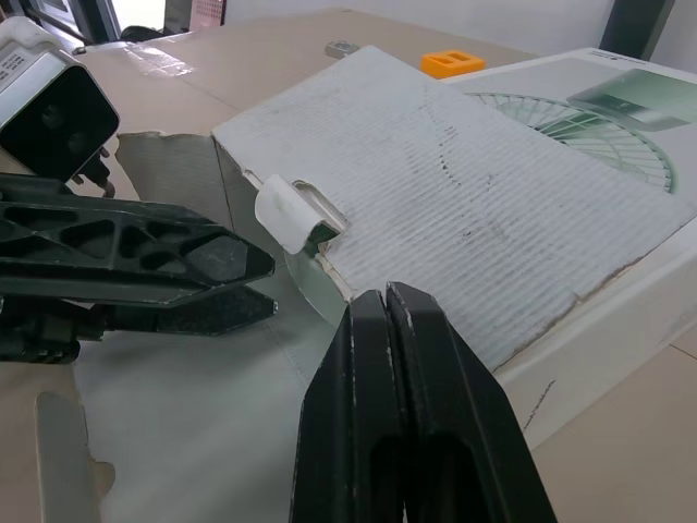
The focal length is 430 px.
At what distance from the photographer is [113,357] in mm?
183

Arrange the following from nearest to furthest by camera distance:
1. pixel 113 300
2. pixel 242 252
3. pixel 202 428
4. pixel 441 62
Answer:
pixel 113 300 → pixel 242 252 → pixel 202 428 → pixel 441 62

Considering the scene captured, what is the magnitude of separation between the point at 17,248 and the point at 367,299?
85mm

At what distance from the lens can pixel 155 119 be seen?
384 millimetres

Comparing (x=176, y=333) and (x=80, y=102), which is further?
(x=176, y=333)

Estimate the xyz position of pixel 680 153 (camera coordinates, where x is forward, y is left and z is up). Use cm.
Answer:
(14.9, -11.8, 4.0)

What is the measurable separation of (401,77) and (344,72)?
2.6cm

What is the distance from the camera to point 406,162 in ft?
0.467

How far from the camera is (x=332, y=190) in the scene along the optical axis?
13.8cm

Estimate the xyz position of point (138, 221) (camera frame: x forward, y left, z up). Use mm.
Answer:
(109, 53, 11)

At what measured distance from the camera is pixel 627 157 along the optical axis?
0.148 meters

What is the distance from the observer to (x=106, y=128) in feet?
0.549

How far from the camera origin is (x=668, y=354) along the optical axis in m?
0.183

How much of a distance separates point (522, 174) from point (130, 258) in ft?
0.377

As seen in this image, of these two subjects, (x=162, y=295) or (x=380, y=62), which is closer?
(x=162, y=295)

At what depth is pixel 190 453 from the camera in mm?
153

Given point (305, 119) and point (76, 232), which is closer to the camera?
point (76, 232)

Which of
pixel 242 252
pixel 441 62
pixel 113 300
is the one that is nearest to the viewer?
pixel 113 300

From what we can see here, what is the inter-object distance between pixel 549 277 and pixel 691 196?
60 mm

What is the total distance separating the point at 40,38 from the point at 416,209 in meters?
0.135

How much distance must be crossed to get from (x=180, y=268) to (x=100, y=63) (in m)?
0.517

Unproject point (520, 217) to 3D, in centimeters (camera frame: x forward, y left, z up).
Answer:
(11.9, -4.9, 1.3)

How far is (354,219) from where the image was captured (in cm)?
12.7
